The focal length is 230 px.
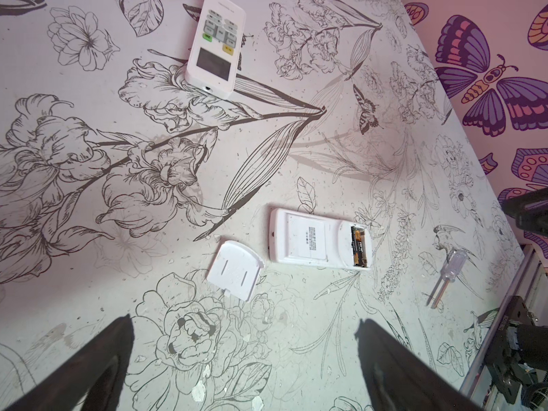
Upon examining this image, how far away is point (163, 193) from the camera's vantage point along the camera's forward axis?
205 millimetres

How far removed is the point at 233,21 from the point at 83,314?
0.33 meters

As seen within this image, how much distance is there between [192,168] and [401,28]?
2.130 feet

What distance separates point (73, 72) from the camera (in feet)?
0.60

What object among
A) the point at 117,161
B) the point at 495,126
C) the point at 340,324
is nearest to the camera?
the point at 117,161

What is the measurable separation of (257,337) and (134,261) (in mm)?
132

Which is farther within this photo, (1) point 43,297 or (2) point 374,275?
(2) point 374,275

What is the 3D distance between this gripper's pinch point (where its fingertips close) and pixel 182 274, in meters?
0.13

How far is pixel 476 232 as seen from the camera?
1.739 ft

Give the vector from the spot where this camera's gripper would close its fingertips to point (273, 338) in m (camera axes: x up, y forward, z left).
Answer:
(-0.074, 0.140, -0.012)

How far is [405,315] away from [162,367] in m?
0.32

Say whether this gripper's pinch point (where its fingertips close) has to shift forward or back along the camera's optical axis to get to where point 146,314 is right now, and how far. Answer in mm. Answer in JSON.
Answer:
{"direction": "forward", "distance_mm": 83}

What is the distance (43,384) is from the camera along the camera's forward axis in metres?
0.06

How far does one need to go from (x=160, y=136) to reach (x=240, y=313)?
0.591 feet

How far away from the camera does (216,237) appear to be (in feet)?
0.74

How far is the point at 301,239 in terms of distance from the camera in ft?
0.85

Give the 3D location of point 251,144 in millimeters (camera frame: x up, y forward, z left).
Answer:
(68, 274, 29)

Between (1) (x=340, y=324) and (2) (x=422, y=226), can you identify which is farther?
(2) (x=422, y=226)

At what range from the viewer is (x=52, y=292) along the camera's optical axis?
14.8 centimetres

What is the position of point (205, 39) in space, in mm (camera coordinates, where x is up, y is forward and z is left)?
(176, 250, 78)

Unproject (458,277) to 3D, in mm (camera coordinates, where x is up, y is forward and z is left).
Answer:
(-115, 450, -313)

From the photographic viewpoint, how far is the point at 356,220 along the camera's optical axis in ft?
1.12

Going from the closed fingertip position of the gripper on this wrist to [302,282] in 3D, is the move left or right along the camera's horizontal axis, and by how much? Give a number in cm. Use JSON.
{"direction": "right", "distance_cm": 4.3}

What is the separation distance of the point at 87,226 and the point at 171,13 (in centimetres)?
24.6

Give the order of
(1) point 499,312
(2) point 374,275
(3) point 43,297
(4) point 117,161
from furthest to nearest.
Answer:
(1) point 499,312, (2) point 374,275, (4) point 117,161, (3) point 43,297

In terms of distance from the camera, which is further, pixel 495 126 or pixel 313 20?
pixel 495 126

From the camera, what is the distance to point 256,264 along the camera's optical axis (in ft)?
0.79
